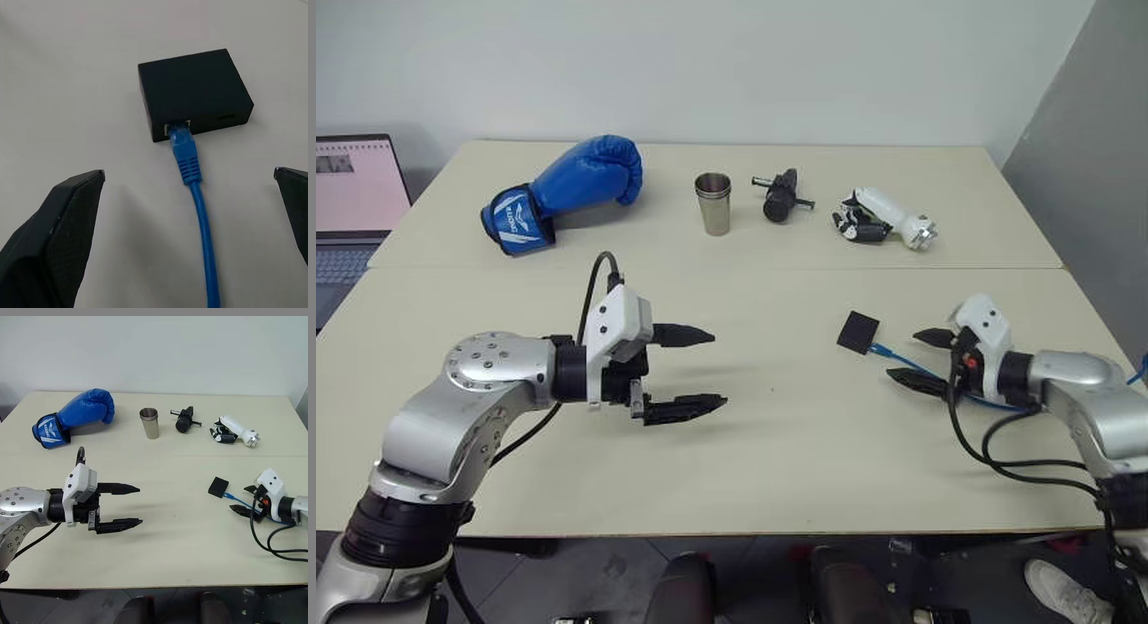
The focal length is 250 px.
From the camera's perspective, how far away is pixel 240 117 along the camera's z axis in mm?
128

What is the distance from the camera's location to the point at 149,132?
0.450 feet

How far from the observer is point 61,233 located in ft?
0.206

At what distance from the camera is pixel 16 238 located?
6.1 cm

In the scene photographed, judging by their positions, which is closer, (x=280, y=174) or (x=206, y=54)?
(x=280, y=174)

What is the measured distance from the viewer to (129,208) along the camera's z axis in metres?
0.115

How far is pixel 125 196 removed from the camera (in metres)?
0.119

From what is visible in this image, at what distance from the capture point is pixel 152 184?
0.121 metres

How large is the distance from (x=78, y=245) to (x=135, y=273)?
0.038 meters

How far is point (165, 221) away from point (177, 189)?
0.016 meters

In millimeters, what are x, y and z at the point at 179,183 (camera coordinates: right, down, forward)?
(12, 14, 121)

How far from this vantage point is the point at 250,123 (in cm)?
13.6

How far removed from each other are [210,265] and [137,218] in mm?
36

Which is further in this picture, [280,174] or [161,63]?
[161,63]

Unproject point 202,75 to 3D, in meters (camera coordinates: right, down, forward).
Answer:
(0.025, -0.041, 0.132)

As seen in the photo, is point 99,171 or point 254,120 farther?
point 254,120

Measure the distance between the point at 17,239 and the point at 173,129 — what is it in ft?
0.269

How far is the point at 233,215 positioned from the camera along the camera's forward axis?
0.109 m

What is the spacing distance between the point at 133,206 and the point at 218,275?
0.150ft

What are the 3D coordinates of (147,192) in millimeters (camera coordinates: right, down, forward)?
(-3, 18, 119)
